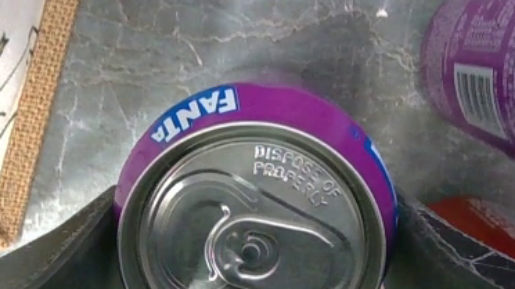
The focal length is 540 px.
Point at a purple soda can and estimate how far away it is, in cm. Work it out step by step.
Pixel: (256, 201)
Opposite edges: (118, 228), (395, 228)
Size in pixels = 395 - 118 = 277 px
Real size ~ 5.9 cm
Depth = focal length * real size / size in pixels = 540 * 5.9 / 277 = 11.5 cm
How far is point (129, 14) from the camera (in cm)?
21.0
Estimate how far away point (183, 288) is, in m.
0.12
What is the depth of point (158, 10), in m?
0.21
